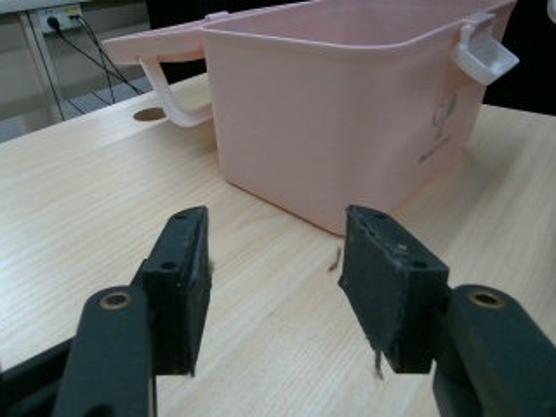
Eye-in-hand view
Operator: What's the distance to pixel [2, 92] from the camera position?
Robot: Around 128.7 cm.
Operator: What's the camera depth reading for pixel [103, 242]?
Robot: Around 26.7 cm.
Operator: What's the straight distance from pixel [478, 16] over to pixel [2, 92]?
Robot: Around 156.5 cm.
Operator: How much distance lies between pixel [436, 56] and pixel [297, 172], point to point?
Robot: Around 10.8 cm.
Operator: What's the depth to pixel [478, 16]?
Robot: Around 24.8 cm.
Operator: Along the viewing direction, how far away is pixel [436, 56]?
Robot: Around 22.9 cm.
